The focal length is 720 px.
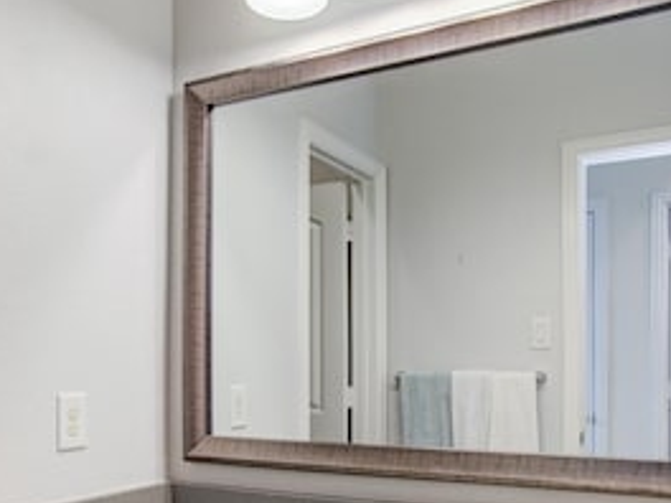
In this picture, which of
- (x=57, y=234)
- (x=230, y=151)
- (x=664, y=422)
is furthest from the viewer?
(x=230, y=151)

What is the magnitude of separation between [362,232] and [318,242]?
11 centimetres

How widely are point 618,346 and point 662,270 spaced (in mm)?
161

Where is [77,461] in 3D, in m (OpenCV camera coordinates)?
(-0.57, 0.46, 1.53)

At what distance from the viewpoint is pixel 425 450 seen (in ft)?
4.94

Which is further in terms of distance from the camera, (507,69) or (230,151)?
(230,151)

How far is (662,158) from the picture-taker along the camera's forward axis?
141cm

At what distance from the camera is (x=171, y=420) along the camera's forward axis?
1.79 m

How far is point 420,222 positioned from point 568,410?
51 cm

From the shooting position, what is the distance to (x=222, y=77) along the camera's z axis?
6.10ft

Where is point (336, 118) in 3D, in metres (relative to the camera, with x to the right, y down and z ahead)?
(0.00, -0.30, 1.75)

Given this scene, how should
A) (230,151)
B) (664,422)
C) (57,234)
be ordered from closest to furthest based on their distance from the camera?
1. (664,422)
2. (57,234)
3. (230,151)

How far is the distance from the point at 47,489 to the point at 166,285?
1.97ft

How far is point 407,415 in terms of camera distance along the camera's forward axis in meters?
1.55

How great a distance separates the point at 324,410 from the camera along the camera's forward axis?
1646mm

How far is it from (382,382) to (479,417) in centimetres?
23

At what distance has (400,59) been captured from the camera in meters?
1.65

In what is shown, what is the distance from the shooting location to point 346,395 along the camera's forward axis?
163 cm

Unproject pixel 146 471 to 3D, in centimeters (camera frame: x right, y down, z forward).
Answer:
(-47, 55, 172)

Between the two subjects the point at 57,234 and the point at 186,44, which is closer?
the point at 57,234

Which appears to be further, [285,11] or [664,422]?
[285,11]

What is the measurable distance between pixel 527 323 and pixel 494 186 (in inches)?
11.8

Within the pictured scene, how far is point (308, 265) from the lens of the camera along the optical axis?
175cm
